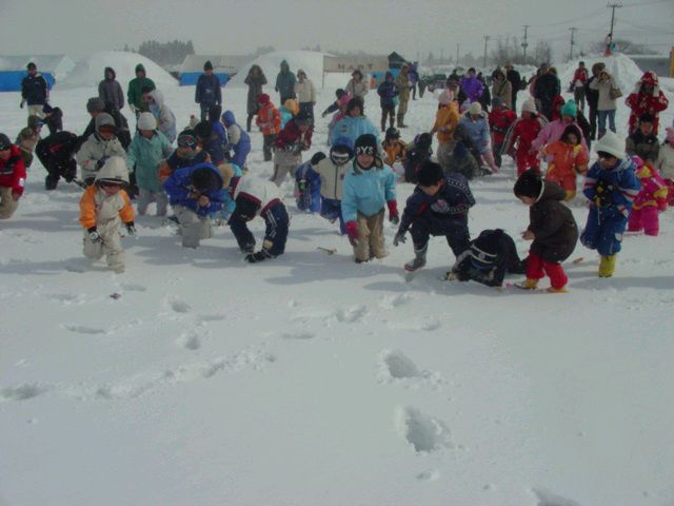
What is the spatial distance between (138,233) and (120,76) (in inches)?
1427

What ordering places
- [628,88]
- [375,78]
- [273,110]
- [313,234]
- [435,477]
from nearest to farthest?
[435,477] → [313,234] → [273,110] → [628,88] → [375,78]

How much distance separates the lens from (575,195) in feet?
26.3

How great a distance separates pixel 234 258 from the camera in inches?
229

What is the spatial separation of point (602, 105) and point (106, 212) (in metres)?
10.0

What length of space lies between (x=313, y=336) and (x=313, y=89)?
37.2 ft

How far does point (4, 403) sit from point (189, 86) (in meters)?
27.9

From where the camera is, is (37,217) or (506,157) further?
(506,157)

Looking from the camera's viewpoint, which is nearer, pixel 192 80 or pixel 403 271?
pixel 403 271

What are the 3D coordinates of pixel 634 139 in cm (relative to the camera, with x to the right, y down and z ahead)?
(386, -147, 747)

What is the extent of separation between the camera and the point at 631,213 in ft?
21.0

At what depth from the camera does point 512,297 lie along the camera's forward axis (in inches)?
187

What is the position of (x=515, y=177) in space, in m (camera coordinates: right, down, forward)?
(2.95, -1.24, 9.50)

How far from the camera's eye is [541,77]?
40.0 feet

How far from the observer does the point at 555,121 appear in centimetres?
806

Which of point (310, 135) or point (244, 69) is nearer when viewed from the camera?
point (310, 135)

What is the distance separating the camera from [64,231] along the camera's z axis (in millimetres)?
6598

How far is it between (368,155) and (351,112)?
2.46 meters

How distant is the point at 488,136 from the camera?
951 cm

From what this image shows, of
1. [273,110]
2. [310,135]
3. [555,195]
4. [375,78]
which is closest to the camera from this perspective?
[555,195]

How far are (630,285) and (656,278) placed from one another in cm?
31

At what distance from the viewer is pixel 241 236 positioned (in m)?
5.77

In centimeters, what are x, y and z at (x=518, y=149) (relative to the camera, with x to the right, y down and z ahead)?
(283, -161, 895)
